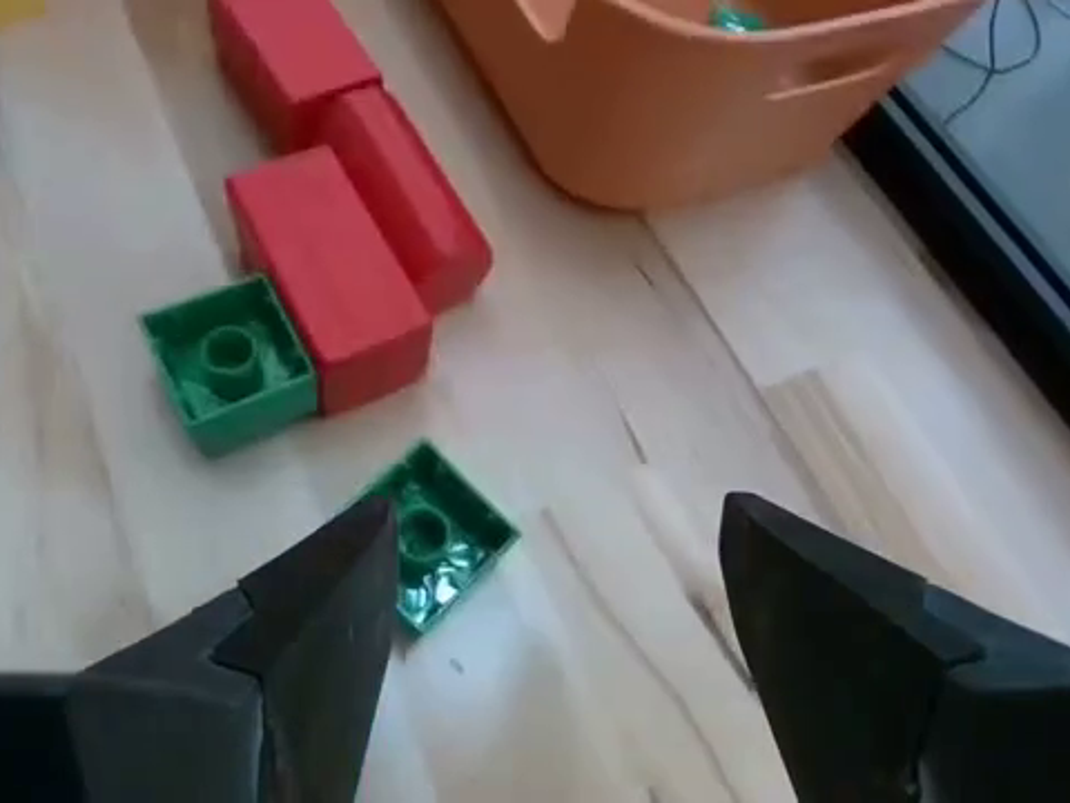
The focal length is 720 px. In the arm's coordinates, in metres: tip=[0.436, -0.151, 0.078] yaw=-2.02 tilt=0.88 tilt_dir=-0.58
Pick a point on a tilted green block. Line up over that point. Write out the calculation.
Tilted green block: pixel (431, 536)
Spot straight below the gripper: (487, 632)
Error right in the image ≈ -0.016 m
Error up in the image ≈ 0.017 m
Image right, in the arm's axes = (cos(yaw), sin(yaw)) = (cos(-2.02), sin(-2.02)) = (-0.434, -0.901)
Image up, in the arm's axes = (-sin(yaw), cos(yaw)) = (0.901, -0.434)
Move = error right * image right + error up * image up = -0.016 * (-0.434, -0.901) + 0.017 * (0.901, -0.434) = (0.022, 0.007) m
Goal = tip + move = (0.436, -0.151) + (0.022, 0.007) = (0.458, -0.144) m
Length of the move = sqrt(0.022^2 + 0.007^2) = 0.023 m
Lined up to begin with (within 0.02 m)? 0.023 >= 0.02, so no
